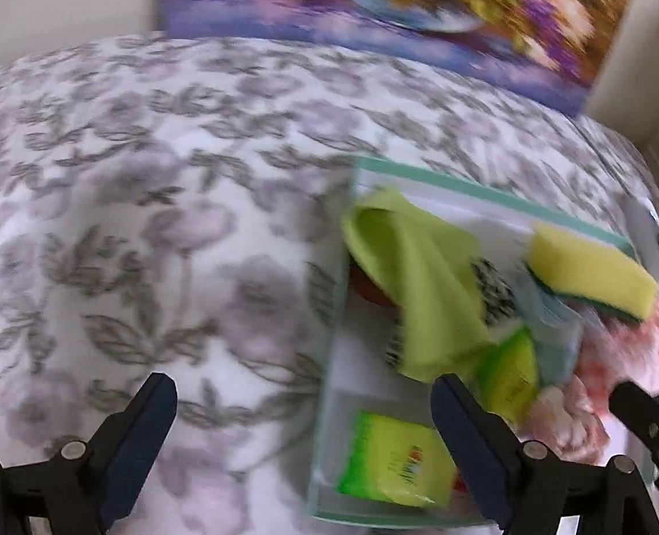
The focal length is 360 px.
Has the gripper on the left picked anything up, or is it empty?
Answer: It looks empty, with nothing between its fingers.
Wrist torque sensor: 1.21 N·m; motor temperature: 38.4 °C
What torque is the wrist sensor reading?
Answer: 1.21 N·m
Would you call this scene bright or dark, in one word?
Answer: Bright
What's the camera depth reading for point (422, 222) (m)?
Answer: around 0.258m
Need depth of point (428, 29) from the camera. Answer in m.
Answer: around 0.349m
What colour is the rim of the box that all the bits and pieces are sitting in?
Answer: Pale green
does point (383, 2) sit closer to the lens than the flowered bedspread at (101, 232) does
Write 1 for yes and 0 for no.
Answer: 0
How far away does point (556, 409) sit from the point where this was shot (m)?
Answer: around 0.167m
